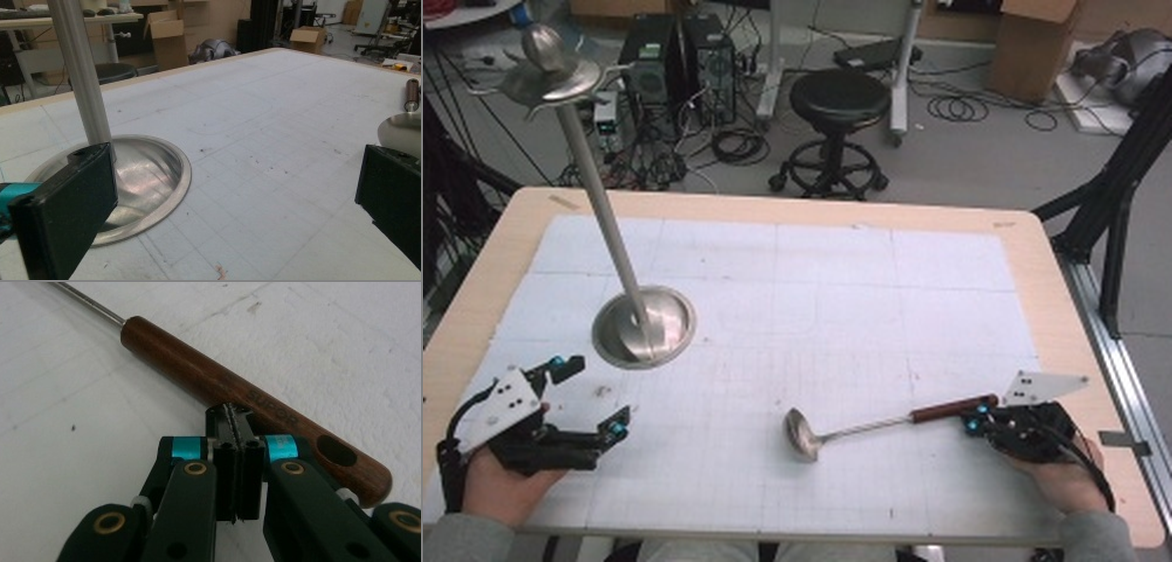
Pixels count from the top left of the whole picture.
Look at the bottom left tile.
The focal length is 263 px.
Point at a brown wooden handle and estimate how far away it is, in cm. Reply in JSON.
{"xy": [198, 372], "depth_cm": 10.8}
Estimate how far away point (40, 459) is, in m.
0.108
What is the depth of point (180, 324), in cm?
14.2
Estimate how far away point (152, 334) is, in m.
0.122
